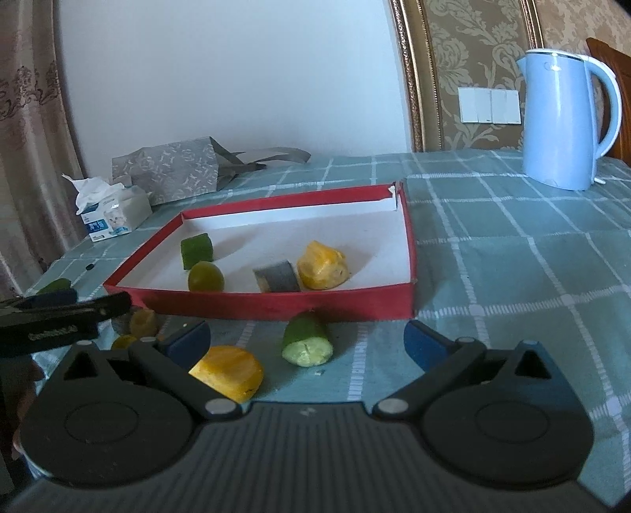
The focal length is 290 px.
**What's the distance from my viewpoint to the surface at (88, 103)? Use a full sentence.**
The range from the camera to the surface at (88, 103) is 82.9 centimetres.

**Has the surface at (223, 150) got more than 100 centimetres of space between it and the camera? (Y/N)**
N.

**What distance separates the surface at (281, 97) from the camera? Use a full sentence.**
Relative to the camera, the surface at (281, 97) sits at a depth of 74.3 centimetres.

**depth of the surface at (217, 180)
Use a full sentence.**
The surface at (217, 180) sits 57.4 centimetres from the camera.

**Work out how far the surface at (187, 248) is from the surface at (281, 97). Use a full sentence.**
The estimated distance from the surface at (281, 97) to the surface at (187, 248) is 60.8 centimetres.

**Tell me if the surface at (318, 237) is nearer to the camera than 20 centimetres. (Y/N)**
N.

